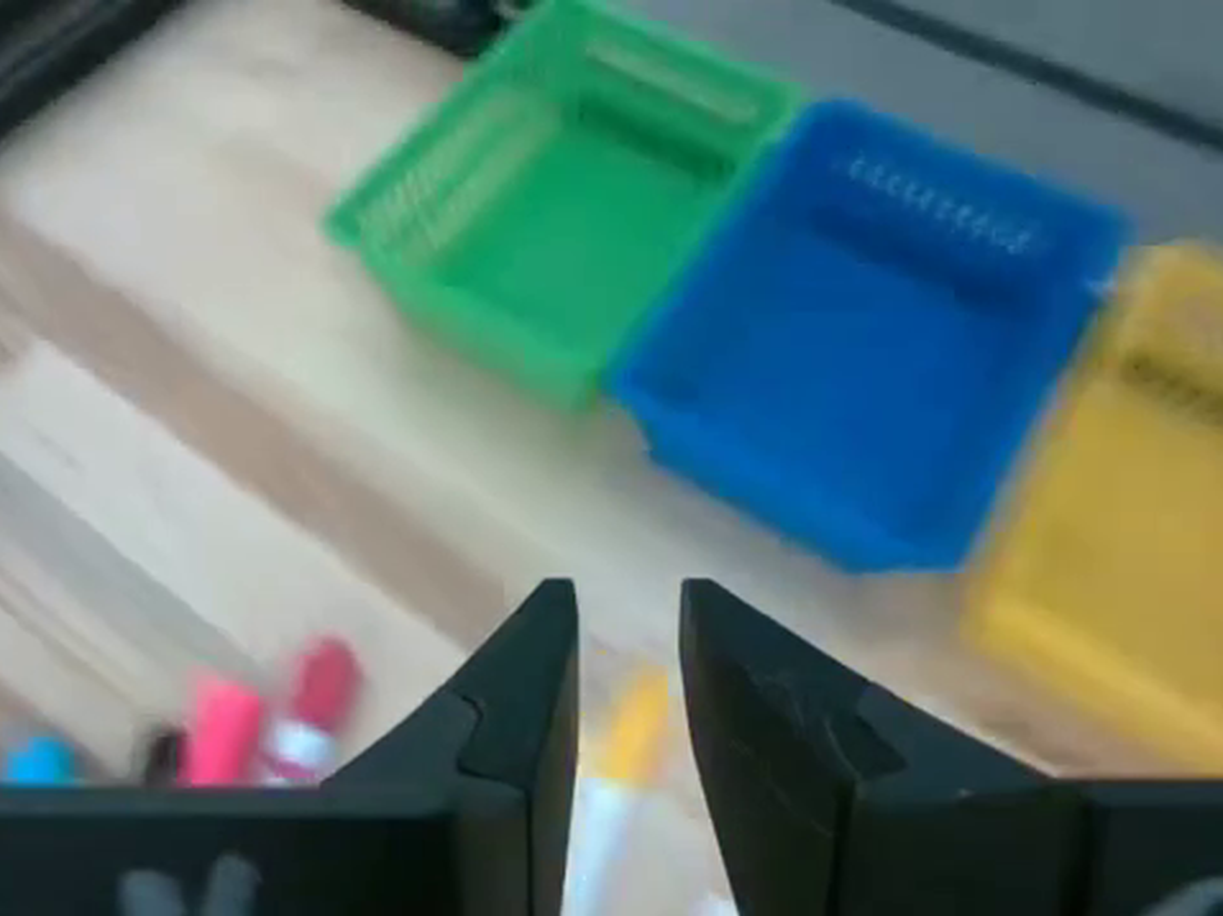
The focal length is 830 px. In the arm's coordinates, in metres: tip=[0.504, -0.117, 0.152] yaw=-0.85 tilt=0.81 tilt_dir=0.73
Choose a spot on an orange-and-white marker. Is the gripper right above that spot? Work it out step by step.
Orange-and-white marker: at (628, 756)
Where the gripper would land: (591, 754)
Offset right in the image ≈ 0.012 m
Offset up in the image ≈ 0.000 m
Image right, in the arm's axes = (cos(yaw), sin(yaw)) = (cos(-0.85), sin(-0.85)) = (0.660, -0.751)
Image up, in the arm's axes = (-sin(yaw), cos(yaw)) = (0.751, 0.660)
Move = offset right * image right + offset up * image up = 0.012 * (0.660, -0.751) + 0.000 * (0.751, 0.660) = (0.008, -0.009) m
New position = tip + move = (0.504, -0.117) + (0.008, -0.009) = (0.512, -0.126) m
Length of the move = sqrt(0.008^2 + (-0.009)^2) = 0.012 m
Lined up (within 0.02 m)? 0.012 < 0.02, so yes
